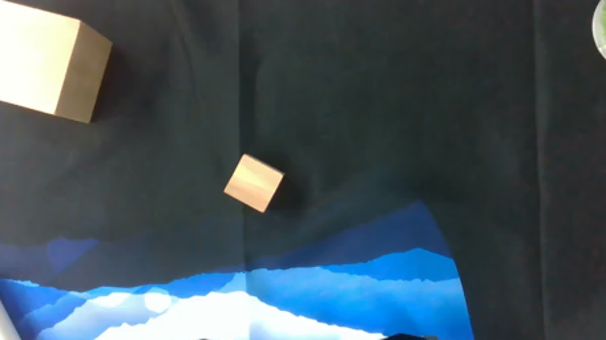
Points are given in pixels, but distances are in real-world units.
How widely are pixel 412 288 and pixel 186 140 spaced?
193 mm

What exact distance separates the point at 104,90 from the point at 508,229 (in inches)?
11.96

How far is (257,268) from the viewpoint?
42.7 cm

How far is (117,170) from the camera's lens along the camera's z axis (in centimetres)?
42.8

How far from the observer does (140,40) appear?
1.408ft

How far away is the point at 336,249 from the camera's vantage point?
0.427m

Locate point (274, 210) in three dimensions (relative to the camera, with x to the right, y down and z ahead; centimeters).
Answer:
(-2.0, 2.9, 42.7)

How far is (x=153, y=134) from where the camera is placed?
428 millimetres

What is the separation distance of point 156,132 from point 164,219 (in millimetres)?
62

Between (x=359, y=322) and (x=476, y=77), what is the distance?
194 mm

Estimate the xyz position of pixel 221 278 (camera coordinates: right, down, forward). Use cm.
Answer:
(-5.8, 7.7, 42.7)

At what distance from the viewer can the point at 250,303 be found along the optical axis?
0.427m

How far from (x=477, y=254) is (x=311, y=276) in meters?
0.120

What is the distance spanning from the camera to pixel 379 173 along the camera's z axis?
428 millimetres

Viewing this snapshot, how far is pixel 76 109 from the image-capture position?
40.1 centimetres

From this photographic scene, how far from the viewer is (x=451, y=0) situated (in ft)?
1.412

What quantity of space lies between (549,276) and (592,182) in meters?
0.074

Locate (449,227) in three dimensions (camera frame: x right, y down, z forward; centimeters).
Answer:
(10.5, 4.1, 42.8)
